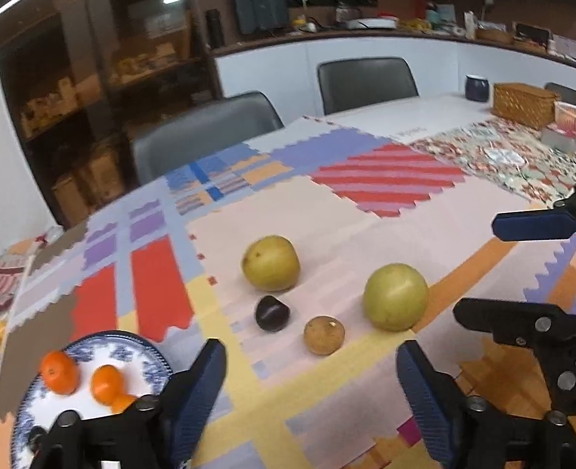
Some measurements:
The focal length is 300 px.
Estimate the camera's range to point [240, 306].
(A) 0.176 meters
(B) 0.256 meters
(B) 0.256 meters

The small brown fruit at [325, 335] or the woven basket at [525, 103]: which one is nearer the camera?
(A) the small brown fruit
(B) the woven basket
(A) the small brown fruit

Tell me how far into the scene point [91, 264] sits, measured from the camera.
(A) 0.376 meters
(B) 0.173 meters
(A) 0.376 meters

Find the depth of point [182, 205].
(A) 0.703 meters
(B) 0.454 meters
(B) 0.454 meters

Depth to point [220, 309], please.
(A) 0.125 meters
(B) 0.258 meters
(B) 0.258 meters

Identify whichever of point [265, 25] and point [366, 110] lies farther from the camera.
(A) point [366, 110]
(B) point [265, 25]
(B) point [265, 25]

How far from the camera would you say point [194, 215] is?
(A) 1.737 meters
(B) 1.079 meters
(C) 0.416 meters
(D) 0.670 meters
(C) 0.416 meters

